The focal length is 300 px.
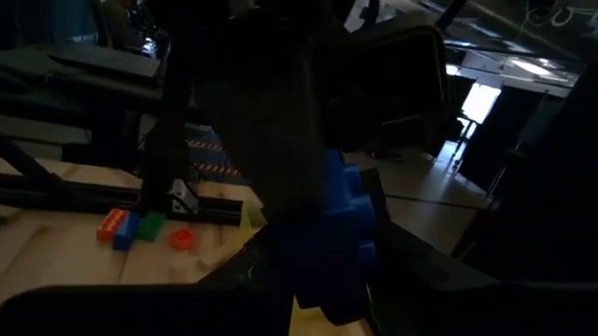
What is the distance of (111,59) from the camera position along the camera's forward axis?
929mm

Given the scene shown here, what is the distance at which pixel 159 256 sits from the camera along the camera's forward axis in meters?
0.512

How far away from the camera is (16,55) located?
2.872 feet

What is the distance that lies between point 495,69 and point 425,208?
8.824ft

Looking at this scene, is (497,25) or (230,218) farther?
(497,25)

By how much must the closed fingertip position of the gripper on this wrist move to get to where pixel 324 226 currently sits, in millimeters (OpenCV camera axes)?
(-5, -4, -32)

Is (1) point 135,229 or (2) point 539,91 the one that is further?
(2) point 539,91

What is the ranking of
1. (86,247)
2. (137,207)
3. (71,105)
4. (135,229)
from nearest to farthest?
(86,247)
(135,229)
(137,207)
(71,105)

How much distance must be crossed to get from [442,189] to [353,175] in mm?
4639

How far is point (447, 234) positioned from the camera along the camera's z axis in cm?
308.8

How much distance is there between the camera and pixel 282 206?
0.078 m

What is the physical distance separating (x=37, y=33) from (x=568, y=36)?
19.730ft

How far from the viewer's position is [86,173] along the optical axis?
25.80 inches

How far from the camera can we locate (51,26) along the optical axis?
2.741m

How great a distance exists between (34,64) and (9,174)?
18.74 inches

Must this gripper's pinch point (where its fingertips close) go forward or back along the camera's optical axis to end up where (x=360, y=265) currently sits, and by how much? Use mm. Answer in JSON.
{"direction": "back", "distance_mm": 27}

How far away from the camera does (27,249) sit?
17.48 inches

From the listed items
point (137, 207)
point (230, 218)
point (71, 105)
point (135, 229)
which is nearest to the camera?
point (135, 229)

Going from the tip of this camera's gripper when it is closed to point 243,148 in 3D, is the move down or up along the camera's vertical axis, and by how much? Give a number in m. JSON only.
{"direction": "up", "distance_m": 0.024}

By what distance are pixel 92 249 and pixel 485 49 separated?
5.582 metres

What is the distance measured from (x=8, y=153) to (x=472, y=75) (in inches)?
219.75

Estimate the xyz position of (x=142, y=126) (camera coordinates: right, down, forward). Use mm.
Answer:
(-465, -125, 885)

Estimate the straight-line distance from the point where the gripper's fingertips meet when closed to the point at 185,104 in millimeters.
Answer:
476

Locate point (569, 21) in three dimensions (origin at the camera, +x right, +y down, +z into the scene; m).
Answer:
(3.499, -1.930, 3.953)

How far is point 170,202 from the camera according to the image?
0.609 metres

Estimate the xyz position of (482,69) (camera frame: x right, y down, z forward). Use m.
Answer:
(2.815, -1.556, 4.702)
